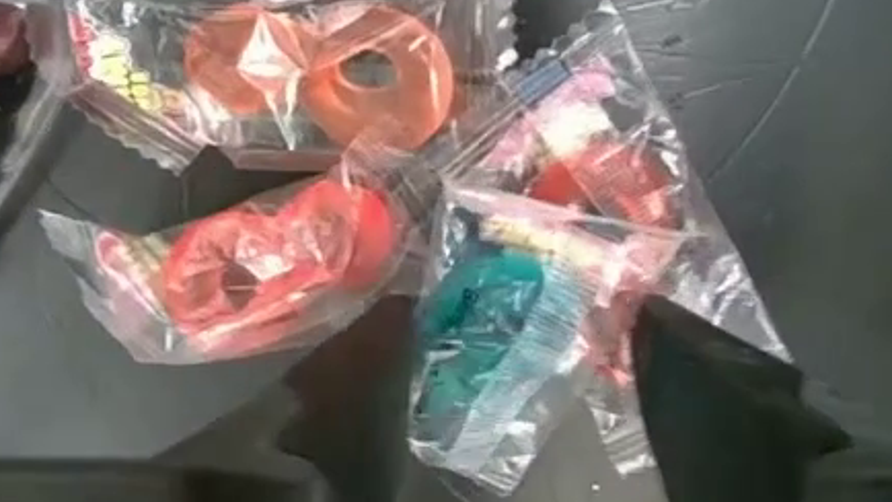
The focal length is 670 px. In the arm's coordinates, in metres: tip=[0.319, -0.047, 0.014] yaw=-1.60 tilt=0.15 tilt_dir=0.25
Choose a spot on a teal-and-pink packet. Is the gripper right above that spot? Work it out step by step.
Teal-and-pink packet: pixel (477, 301)
Going straight down, the gripper lands at: (519, 323)
Error right in the image ≈ -0.007 m
Error up in the image ≈ 0.006 m
Image right, in the arm's axes = (cos(yaw), sin(yaw)) = (cos(-1.60), sin(-1.60)) = (-0.029, -1.000)
Image up, in the arm's axes = (-sin(yaw), cos(yaw)) = (1.000, -0.029)
Move = error right × image right + error up × image up = -0.007 × (-0.029, -1.000) + 0.006 × (1.000, -0.029) = (0.006, 0.007) m
Goal = tip + move = (0.319, -0.047) + (0.006, 0.007) = (0.325, -0.040) m
Length of the move = √(0.006² + 0.007²) = 0.009 m
Lined up (within 0.02 m)? 0.009 < 0.02, so yes
